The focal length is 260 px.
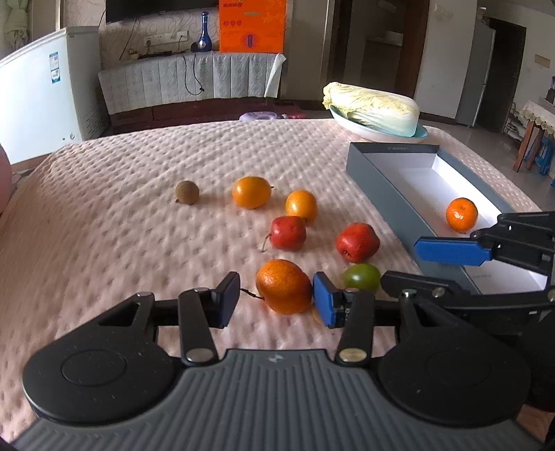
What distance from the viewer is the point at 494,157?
1953 millimetres

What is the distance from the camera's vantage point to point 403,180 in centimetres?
32.2

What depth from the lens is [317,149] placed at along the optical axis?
1.259ft

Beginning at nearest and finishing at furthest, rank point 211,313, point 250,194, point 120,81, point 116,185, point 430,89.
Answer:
point 211,313 < point 250,194 < point 116,185 < point 120,81 < point 430,89

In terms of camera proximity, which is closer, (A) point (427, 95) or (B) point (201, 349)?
(B) point (201, 349)

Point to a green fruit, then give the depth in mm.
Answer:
(361, 278), 178 mm

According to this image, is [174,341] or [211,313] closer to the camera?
[211,313]

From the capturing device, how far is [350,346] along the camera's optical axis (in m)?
0.062

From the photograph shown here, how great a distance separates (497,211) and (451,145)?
12.39 inches

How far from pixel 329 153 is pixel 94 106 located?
1786 mm

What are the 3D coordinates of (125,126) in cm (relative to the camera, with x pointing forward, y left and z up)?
(148.1, 104.6, 62.8)

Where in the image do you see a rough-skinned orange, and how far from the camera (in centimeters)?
[283,286], 14.4 centimeters

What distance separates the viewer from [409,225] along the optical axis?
0.215 m

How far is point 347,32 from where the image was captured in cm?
265.0

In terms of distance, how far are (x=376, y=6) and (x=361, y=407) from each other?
3928 mm

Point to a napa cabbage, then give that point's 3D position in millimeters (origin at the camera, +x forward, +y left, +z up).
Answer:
(373, 108), at (425, -177, 202)

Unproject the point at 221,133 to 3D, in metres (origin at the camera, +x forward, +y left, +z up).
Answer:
(0.404, 0.091, 0.138)

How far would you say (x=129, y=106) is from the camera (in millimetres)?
1405

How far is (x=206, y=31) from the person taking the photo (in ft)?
4.667

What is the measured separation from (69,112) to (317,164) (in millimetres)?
1616

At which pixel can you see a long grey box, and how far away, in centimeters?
(382, 194), 25.8 centimeters

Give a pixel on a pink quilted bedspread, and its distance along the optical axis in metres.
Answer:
(121, 194), 0.267 metres

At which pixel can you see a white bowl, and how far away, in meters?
(361, 130), 0.401 meters
